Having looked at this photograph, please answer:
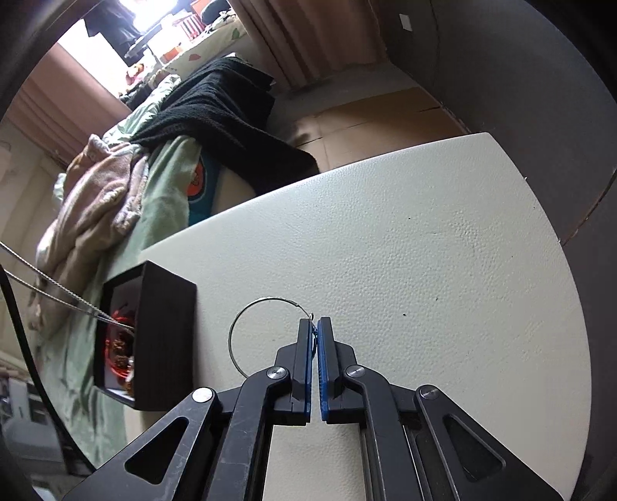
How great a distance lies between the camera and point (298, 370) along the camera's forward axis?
0.274ft

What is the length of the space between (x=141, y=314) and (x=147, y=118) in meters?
0.969

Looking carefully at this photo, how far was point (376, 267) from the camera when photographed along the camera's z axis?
0.467ft

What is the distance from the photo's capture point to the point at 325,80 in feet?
3.608

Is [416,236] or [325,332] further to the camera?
[416,236]

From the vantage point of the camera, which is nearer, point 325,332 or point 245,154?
point 325,332

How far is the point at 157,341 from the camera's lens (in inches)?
5.59

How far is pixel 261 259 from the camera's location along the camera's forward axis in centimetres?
18.0

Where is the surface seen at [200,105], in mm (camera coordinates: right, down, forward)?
(-304, -438, 489)

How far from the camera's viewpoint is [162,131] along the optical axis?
0.429 metres

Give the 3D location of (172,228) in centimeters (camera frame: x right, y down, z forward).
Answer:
(-24.2, -6.4, 36.0)

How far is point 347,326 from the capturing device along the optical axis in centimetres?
13.6

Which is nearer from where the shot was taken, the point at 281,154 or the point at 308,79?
the point at 281,154

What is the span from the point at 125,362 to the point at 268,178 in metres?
0.660

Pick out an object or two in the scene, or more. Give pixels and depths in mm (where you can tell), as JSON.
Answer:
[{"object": "white table", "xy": [405, 247], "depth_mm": 139}, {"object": "thin silver hoop", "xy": [247, 320]}, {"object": "chain", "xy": [76, 297]}]

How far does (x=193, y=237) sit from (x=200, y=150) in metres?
0.390

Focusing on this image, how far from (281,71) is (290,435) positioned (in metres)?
1.476

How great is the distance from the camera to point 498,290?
105mm
